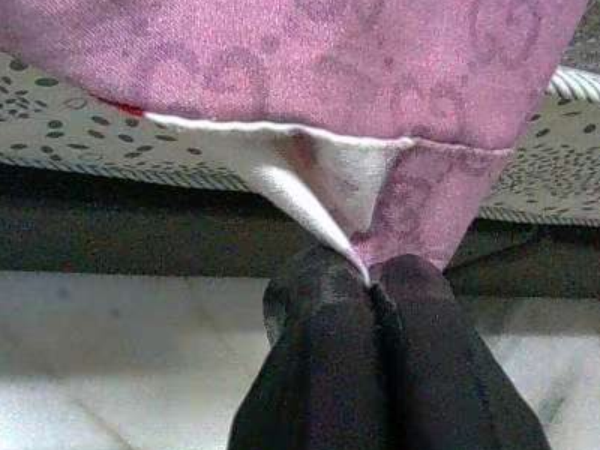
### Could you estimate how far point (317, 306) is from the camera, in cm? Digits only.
7.3

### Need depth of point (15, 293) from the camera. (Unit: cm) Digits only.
52.6

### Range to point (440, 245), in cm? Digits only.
10.6

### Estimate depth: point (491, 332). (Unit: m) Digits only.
0.705

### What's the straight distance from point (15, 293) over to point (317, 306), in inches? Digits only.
20.4

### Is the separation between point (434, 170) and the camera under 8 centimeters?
no

